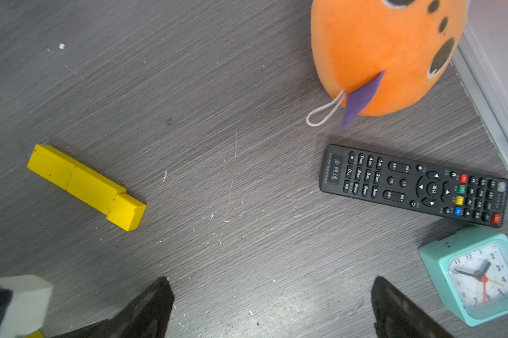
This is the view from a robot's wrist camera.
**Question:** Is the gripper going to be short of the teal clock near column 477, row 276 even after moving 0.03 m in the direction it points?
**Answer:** yes

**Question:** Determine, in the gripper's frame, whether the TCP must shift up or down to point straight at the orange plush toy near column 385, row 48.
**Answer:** up

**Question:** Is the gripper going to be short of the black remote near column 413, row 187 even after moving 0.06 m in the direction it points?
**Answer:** yes

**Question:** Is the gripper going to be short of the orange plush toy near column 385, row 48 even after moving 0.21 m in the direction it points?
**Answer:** no

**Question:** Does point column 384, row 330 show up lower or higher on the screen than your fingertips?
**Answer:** lower

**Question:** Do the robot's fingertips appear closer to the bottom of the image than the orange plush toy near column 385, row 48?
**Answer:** yes

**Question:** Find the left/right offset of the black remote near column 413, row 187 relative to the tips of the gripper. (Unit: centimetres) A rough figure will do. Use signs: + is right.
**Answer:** 13

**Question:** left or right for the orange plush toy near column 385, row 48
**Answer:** right

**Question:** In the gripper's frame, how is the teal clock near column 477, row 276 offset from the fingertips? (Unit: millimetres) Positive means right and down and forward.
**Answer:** [173, 69, 59]

